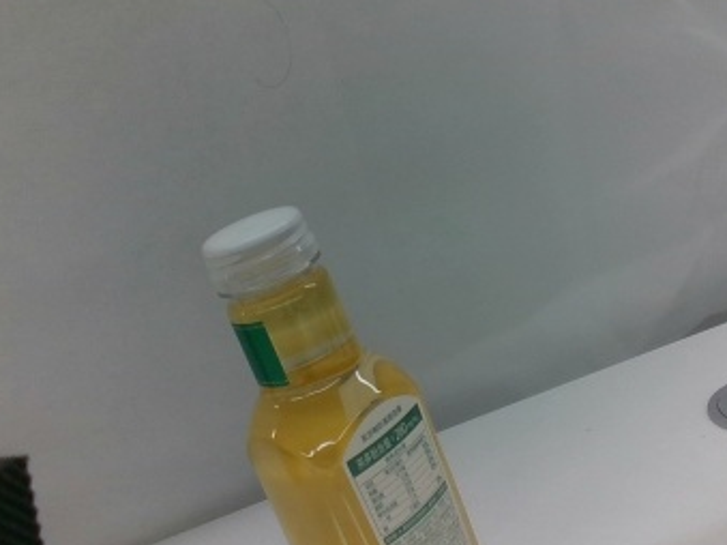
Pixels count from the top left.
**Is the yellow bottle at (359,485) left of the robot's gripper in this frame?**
Yes

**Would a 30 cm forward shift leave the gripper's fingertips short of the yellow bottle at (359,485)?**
No

